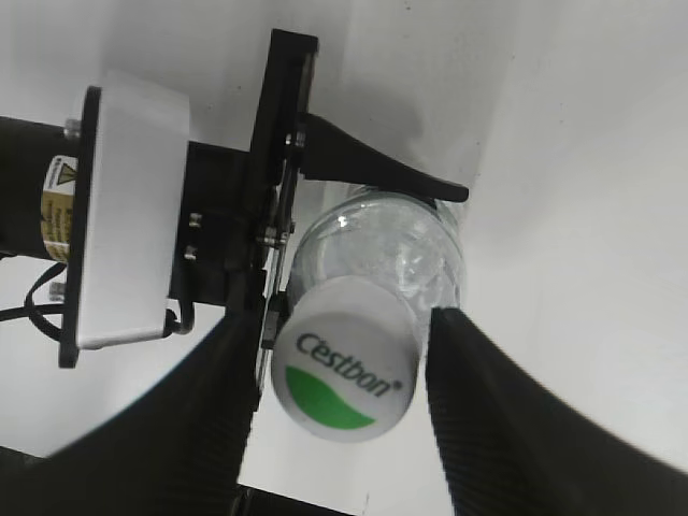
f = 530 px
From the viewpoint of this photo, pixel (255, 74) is 11 inches away.
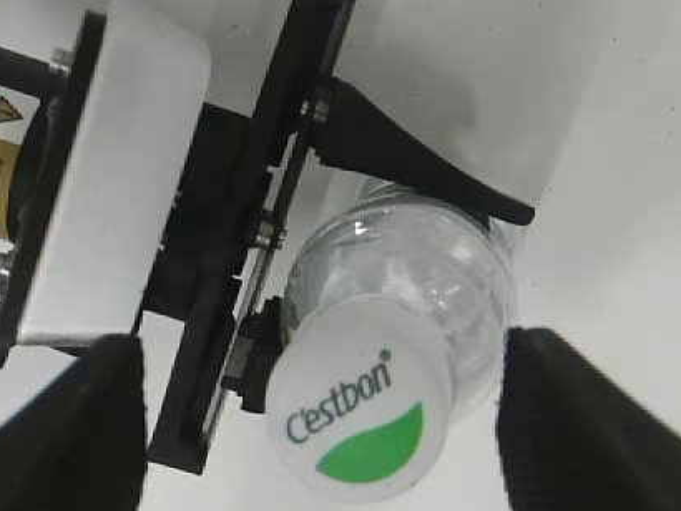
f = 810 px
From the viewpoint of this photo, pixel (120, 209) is 7 inches away.
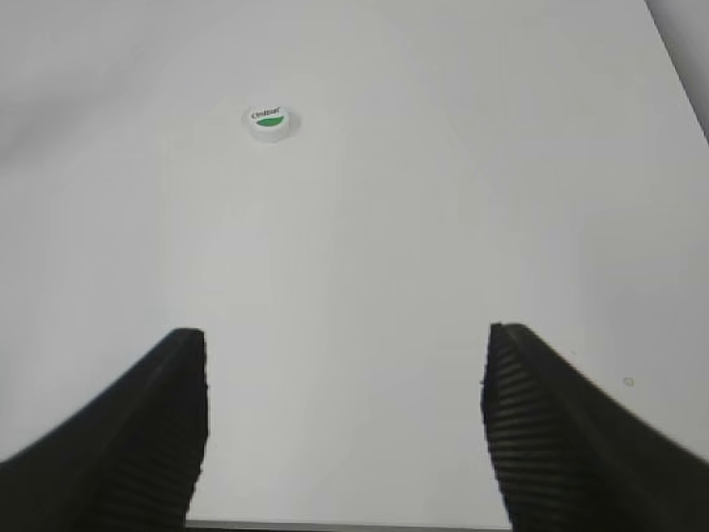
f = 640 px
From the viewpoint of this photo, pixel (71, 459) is 3 inches away.
